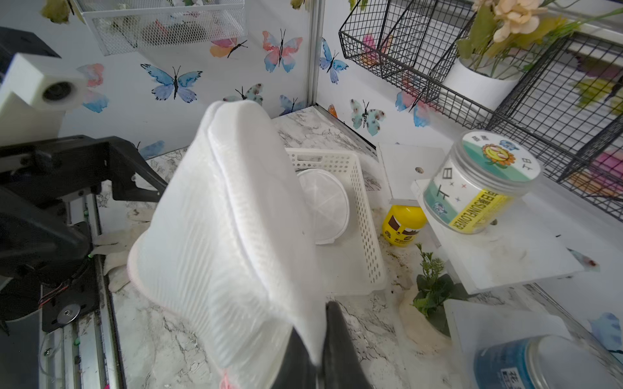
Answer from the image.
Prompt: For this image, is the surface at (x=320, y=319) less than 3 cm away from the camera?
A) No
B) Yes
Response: A

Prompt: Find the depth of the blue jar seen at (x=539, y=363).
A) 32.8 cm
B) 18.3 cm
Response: B

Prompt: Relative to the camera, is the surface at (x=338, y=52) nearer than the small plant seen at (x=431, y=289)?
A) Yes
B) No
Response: B

